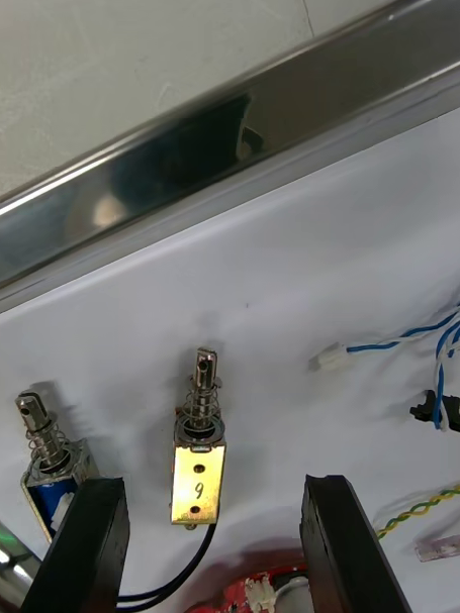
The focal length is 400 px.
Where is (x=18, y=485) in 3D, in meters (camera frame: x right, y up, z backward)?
(-0.064, -0.054, -0.117)

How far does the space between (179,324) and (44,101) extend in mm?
58

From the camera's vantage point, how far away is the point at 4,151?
0.271ft

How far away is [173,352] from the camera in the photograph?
0.348 ft

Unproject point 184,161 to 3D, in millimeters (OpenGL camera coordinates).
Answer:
(-7, 22, -61)

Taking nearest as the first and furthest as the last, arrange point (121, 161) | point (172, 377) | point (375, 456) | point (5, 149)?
point (121, 161) → point (5, 149) → point (172, 377) → point (375, 456)

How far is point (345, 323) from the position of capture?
0.109 metres

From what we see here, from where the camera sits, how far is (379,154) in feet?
0.303

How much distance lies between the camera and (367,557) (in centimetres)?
7.7

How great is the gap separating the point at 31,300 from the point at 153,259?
31 millimetres

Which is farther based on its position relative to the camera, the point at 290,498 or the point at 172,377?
the point at 290,498

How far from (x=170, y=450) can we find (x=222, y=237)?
67mm

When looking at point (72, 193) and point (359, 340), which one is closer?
point (72, 193)

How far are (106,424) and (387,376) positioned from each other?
0.273 ft

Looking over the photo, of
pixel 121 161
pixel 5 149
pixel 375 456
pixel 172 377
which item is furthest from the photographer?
pixel 375 456

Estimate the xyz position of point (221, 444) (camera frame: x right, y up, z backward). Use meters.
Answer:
(-0.002, -0.036, -0.105)

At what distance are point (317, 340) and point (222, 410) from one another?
0.034m

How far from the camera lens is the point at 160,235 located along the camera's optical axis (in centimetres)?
9.2

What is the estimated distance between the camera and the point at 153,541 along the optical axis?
0.135 m

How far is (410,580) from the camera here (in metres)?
0.165

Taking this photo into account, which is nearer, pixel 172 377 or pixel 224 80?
pixel 224 80

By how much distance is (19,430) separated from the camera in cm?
10.9
